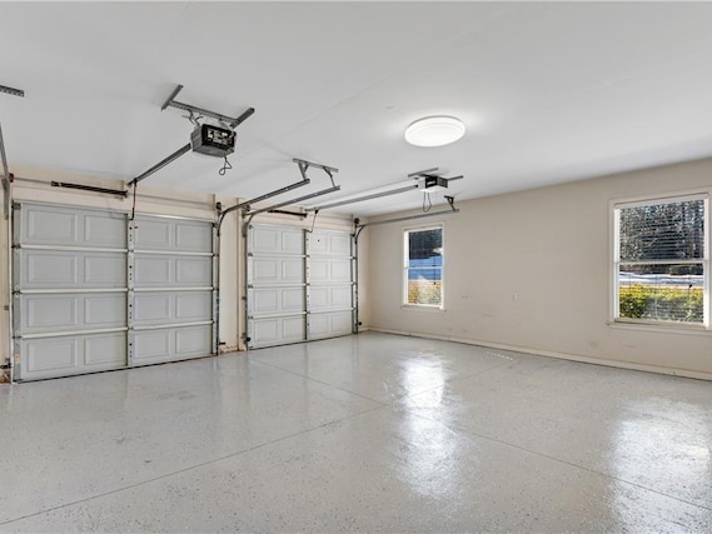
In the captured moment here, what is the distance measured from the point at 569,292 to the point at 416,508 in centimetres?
451

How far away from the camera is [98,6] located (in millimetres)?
1785

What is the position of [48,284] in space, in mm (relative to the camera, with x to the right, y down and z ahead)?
(-3655, 209, 4452)

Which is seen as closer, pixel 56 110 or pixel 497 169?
pixel 56 110

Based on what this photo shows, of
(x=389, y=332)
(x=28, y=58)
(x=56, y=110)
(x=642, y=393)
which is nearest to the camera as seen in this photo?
(x=28, y=58)

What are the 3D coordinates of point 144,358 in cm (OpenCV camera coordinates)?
(-287, 124, 513)

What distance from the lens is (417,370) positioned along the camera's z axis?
4900mm

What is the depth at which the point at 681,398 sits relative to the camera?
151 inches

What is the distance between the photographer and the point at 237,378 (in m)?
4.48

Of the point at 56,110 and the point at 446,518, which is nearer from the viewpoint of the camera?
the point at 446,518

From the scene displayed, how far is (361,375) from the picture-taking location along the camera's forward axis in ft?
15.2

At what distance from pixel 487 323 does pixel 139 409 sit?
16.8 feet

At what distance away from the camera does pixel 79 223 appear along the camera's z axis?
469 centimetres

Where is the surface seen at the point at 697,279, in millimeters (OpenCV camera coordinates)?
(3921, 145, 4608)

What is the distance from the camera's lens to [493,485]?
2.23 meters

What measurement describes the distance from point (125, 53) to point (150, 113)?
0.85 meters

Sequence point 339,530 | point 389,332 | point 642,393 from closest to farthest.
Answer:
point 339,530
point 642,393
point 389,332

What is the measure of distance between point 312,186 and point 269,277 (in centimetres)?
188

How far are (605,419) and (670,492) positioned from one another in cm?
112

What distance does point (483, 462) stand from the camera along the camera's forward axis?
98.6 inches

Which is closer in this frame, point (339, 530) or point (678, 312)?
point (339, 530)

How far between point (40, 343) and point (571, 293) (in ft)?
22.3

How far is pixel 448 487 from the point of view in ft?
7.22
